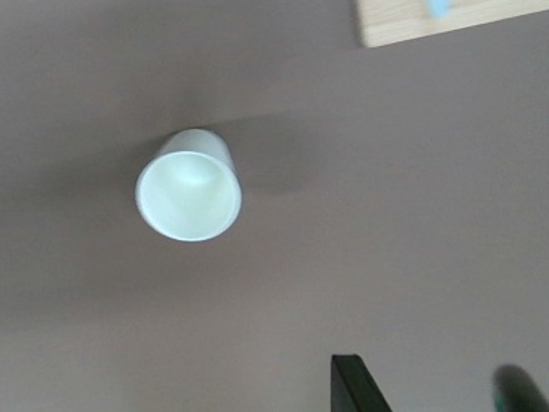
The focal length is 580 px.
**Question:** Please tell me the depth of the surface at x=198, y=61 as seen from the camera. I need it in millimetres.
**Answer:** 467 millimetres

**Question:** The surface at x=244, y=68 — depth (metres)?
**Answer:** 0.473 metres

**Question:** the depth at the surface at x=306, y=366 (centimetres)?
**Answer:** 61.2 centimetres

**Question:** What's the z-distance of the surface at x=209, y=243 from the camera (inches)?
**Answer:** 21.4 inches

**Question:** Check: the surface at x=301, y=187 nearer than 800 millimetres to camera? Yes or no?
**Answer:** yes

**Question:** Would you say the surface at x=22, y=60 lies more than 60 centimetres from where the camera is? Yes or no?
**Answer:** no

